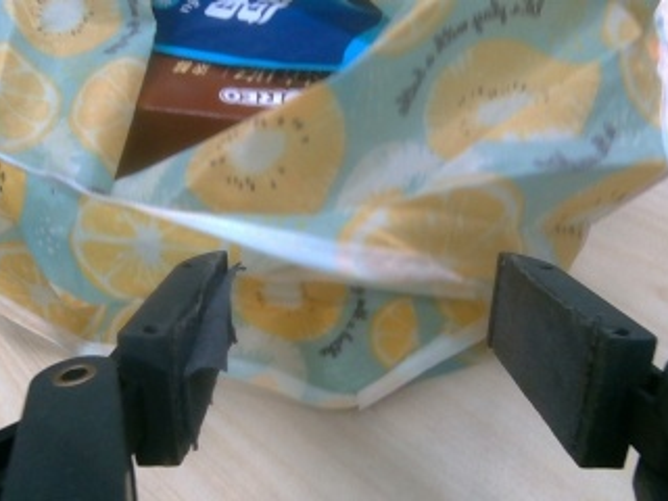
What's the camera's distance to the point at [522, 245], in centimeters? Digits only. 12.3
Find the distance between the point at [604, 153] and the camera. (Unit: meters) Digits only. 0.126
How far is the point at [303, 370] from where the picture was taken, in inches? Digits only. 6.2
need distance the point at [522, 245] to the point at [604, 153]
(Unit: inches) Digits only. 1.3
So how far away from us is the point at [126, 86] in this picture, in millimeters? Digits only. 173
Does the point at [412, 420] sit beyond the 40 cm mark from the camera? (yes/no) No
